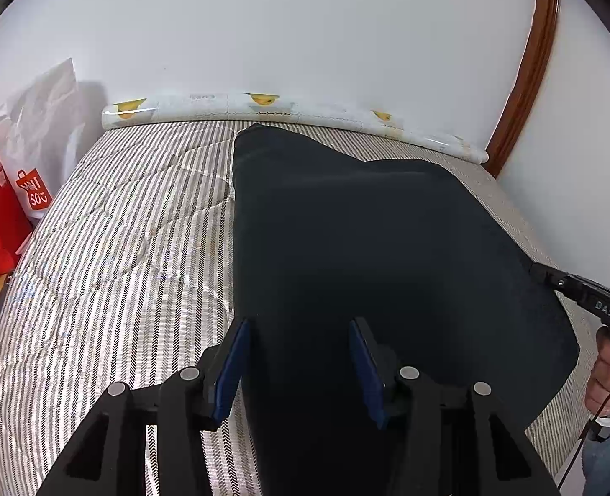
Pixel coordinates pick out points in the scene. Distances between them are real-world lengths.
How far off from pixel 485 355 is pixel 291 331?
12.5 centimetres

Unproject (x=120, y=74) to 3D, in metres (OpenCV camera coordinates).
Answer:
(-0.325, -0.315, 0.284)

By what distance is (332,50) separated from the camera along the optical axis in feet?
1.126

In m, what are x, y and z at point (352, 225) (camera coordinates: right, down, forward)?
(0.030, -0.014, 0.161)

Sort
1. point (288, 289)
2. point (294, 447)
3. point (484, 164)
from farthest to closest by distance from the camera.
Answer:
point (484, 164) > point (288, 289) > point (294, 447)

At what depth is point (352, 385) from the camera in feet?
0.340

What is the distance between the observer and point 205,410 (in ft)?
0.194

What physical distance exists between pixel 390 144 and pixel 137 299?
46.9 cm

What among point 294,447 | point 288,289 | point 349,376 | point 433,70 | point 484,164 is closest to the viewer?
point 294,447

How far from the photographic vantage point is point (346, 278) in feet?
0.450

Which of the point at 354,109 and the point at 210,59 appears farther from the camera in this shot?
the point at 354,109

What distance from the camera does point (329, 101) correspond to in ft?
1.349

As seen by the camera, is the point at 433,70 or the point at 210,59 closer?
the point at 210,59

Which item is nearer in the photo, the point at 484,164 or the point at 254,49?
the point at 254,49

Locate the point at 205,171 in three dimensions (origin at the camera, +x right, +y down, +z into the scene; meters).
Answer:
(-0.115, -0.089, 0.271)

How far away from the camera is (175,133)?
313 millimetres

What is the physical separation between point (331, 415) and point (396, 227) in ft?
0.405

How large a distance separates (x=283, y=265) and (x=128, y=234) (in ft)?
0.520

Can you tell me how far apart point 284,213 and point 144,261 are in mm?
123

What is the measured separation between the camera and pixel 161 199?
0.228m

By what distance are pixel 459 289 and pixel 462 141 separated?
1.727ft

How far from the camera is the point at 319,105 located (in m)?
0.399

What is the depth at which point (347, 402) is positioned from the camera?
0.324 ft
